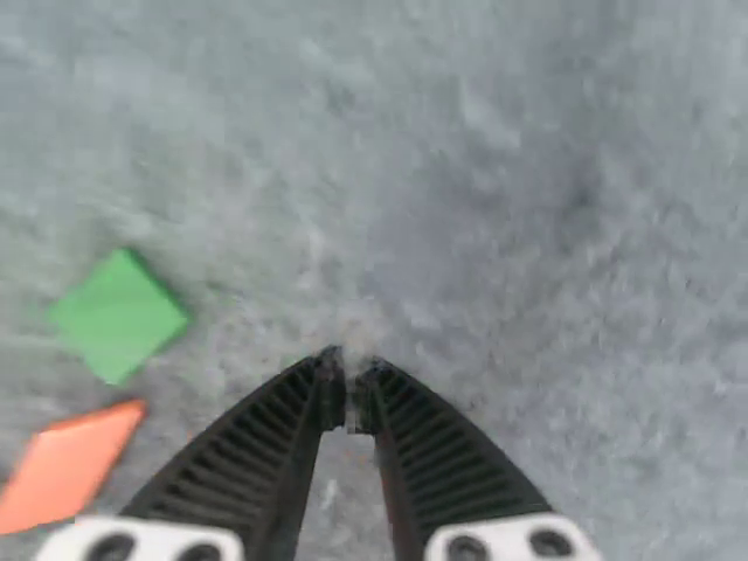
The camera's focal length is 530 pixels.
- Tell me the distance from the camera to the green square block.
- The depth is 183 mm.
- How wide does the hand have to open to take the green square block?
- Around 37 mm across.
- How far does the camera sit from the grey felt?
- The grey felt sits about 207 mm away.
